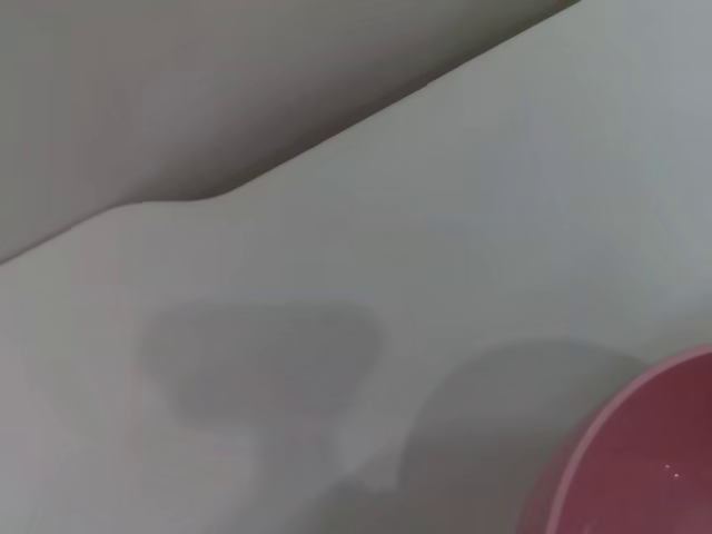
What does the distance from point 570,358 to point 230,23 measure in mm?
206

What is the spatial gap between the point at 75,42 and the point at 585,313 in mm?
240

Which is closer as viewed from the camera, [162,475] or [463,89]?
[162,475]

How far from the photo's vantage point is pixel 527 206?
1.095 ft

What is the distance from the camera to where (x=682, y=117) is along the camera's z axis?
359 mm

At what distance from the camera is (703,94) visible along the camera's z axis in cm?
36.7

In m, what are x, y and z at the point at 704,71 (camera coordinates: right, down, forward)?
(0.195, -0.109, 0.374)

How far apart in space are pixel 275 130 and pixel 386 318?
126mm

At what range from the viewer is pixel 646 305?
1.015 feet

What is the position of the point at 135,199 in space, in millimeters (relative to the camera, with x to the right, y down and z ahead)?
(-107, -35, 341)

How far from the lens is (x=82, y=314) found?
30.7cm

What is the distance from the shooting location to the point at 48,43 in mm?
251

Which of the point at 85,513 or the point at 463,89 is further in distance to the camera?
the point at 463,89

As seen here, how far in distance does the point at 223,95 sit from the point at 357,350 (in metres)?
0.136

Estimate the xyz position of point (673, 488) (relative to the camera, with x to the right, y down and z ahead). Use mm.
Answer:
(119, 80, 250)

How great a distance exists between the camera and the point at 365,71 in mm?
371

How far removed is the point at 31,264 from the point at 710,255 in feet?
1.041

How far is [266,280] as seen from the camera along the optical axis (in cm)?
31.5

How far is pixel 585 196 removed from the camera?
33.7 cm

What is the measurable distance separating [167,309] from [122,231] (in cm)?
4.9
